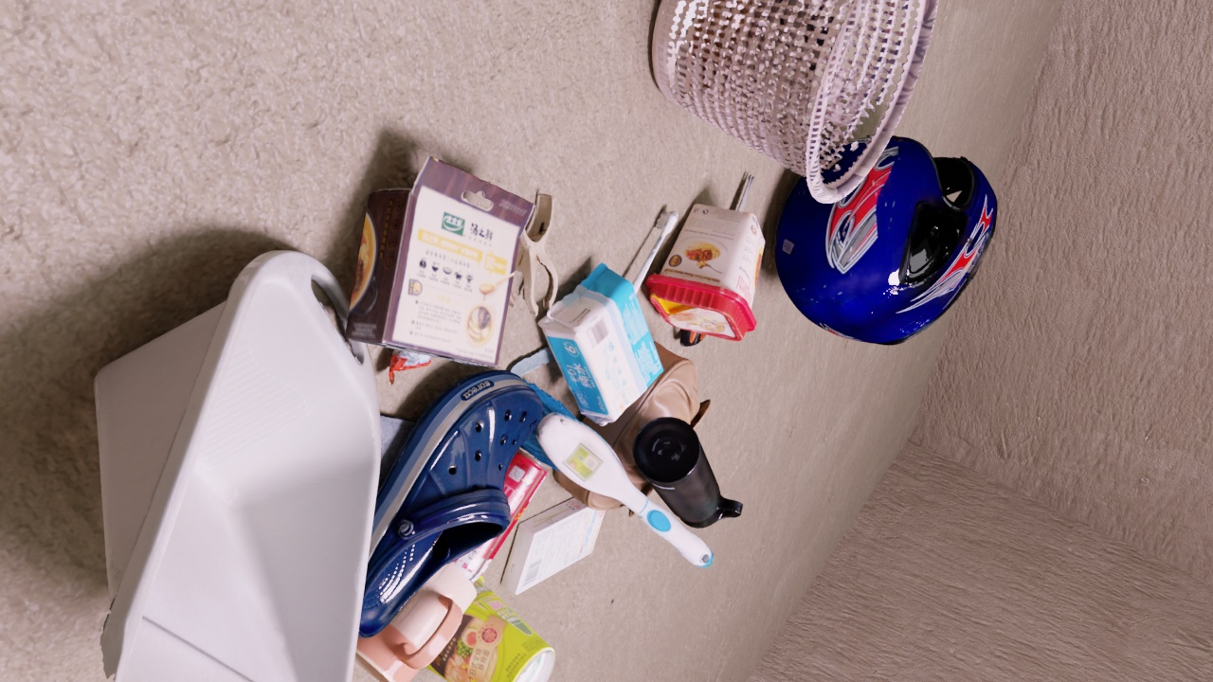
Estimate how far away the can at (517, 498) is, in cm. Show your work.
Opposite edges: (535, 458), (464, 573)
Physical span parallel to the image plane ≈ 13.2 cm
Span in the image = √((535 − 464)² + (573 − 458)²) = 135 px
Focal length ≈ 870 px
Distance from the camera = focal length × physical span / span in the image = 870 × 13.2 / 135 = 85.1 cm
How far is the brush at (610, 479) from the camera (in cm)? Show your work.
Opposite edges: (538, 423), (713, 558)
Physical span parallel to the image plane ≈ 22.7 cm
Span in the image = √((713 − 538)² + (558 − 423)²) = 221 px
Distance from the camera = focal length × physical span / span in the image = 870 × 22.7 / 221 = 89.4 cm
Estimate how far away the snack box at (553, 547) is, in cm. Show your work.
Opposite edges: (504, 569), (605, 512)
Physical span parallel to the image plane ≈ 13.9 cm
Span in the image = √((605 − 504)² + (569 − 512)²) = 116 px
Distance from the camera = focal length × physical span / span in the image = 870 × 13.9 / 116 = 104.2 cm
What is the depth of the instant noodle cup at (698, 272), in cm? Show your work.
Opposite edges: (706, 205), (706, 335)
Physical span parallel to the image plane ≈ 14.8 cm
Span in the image = 335 − 205 = 130 px
Distance from the camera = focal length × physical span / span in the image = 870 × 14.8 / 130 = 99.0 cm
